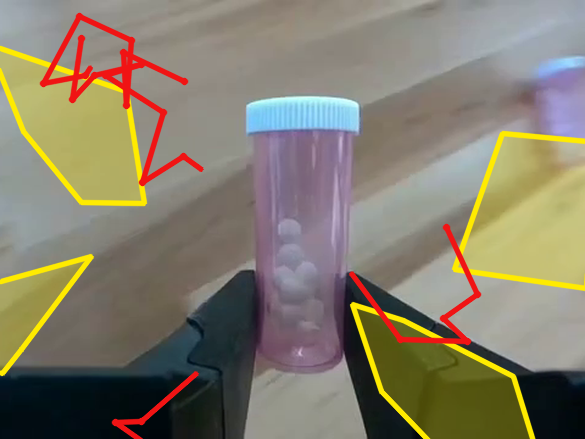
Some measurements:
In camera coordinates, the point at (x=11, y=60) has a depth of 15.9 centimeters.
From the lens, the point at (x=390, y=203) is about 20.8 centimeters away.
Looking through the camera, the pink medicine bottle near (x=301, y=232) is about 9.2 centimeters away.
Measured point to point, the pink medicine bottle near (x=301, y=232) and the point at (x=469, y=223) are 16.2 centimeters apart.
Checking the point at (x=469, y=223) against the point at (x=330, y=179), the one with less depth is the point at (x=330, y=179).
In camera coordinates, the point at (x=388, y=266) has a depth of 20.0 centimeters.
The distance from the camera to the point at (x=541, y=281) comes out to 23.1 centimeters.
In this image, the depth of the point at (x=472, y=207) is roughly 22.6 centimeters.
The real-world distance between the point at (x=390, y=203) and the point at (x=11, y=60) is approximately 18.6 centimeters.
